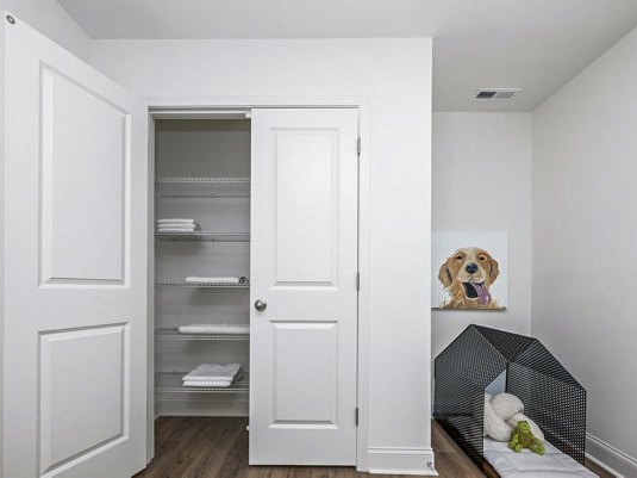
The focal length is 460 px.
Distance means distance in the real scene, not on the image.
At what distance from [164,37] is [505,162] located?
283cm

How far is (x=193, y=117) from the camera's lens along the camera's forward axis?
2816mm

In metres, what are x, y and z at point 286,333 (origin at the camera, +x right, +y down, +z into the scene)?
(-0.19, 0.55, 2.66)

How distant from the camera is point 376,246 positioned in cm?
264

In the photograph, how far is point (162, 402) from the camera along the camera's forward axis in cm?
367

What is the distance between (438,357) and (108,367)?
8.13 feet

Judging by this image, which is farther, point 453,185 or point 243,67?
point 453,185

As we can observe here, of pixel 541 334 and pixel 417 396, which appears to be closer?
pixel 417 396

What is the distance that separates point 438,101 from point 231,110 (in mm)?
1785

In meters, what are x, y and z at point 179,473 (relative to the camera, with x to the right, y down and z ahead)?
(-0.79, 1.33, 2.59)

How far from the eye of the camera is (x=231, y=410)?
143 inches

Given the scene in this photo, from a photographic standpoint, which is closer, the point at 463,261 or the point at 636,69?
the point at 636,69

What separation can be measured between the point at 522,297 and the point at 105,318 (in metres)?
3.21

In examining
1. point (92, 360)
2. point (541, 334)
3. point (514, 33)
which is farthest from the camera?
point (541, 334)

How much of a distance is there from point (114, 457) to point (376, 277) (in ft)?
5.47

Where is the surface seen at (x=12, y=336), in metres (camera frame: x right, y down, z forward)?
(-1.20, 0.38, 1.79)

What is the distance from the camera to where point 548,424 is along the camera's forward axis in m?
2.99

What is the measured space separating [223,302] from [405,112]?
6.70 ft

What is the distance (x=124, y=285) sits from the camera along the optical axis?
2.41m

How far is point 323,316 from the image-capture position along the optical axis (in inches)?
105

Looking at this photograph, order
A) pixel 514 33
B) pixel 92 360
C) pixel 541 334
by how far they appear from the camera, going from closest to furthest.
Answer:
pixel 92 360
pixel 514 33
pixel 541 334

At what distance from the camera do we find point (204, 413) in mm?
3638

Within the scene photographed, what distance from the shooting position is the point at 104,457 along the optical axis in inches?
88.7
